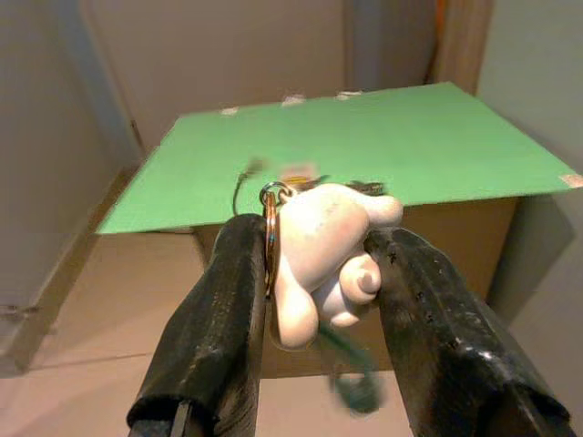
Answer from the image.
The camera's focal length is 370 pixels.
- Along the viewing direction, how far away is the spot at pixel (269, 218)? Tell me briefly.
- Roughly 3.8 inches from the viewpoint.
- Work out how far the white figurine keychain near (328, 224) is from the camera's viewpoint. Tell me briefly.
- Estimated at 3.6 inches.
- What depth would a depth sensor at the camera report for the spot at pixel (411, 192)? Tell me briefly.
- Depth: 18.3 inches.
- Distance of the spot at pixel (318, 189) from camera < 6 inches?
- yes
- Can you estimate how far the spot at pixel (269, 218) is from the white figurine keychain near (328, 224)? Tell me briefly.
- 0.6 inches
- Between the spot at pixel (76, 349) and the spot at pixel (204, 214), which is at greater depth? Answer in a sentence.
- The more distant is the spot at pixel (76, 349).
